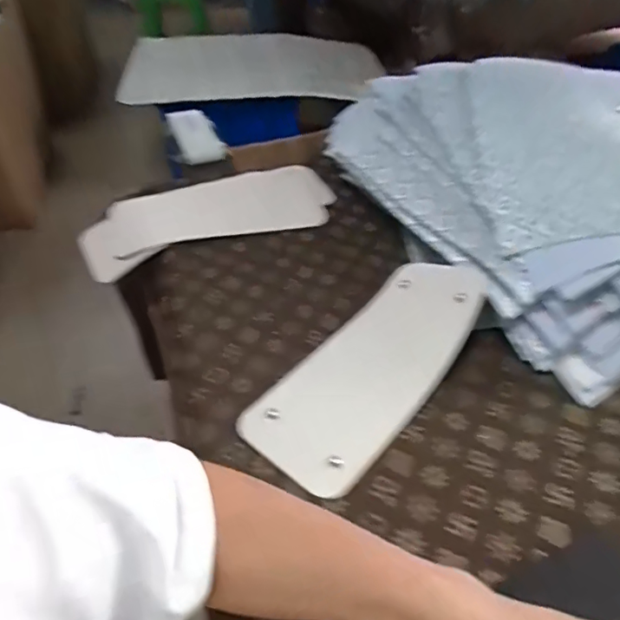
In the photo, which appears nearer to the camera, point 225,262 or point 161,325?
point 161,325

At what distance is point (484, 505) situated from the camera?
1.443 feet

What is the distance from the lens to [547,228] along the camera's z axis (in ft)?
1.758

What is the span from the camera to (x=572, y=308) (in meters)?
0.508

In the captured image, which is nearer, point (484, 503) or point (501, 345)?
point (484, 503)

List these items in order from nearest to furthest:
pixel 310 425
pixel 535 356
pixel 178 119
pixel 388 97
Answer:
pixel 310 425
pixel 535 356
pixel 388 97
pixel 178 119

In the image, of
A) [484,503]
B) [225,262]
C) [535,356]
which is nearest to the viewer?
[484,503]

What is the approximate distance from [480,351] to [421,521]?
0.206 m

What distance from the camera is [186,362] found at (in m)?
0.551

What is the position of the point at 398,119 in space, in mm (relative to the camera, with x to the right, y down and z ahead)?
(125, -271, 732)

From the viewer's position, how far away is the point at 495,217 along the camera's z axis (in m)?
0.569

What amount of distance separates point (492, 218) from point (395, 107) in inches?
11.18

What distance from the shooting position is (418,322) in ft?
1.862

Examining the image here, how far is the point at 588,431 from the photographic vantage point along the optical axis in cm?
49.1

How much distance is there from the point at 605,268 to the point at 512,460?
204 millimetres

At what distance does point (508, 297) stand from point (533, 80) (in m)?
0.336

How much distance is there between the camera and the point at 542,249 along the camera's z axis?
521mm

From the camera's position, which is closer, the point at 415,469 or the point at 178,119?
the point at 415,469

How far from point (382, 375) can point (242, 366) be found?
0.148 m

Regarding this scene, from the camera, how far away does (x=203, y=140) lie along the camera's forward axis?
37.33 inches

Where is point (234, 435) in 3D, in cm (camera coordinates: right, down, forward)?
(-7.2, 11.9, 48.8)

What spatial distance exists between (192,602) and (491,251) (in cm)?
43.6

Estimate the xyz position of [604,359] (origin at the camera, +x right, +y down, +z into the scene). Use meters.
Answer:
(0.292, 0.049, 0.510)
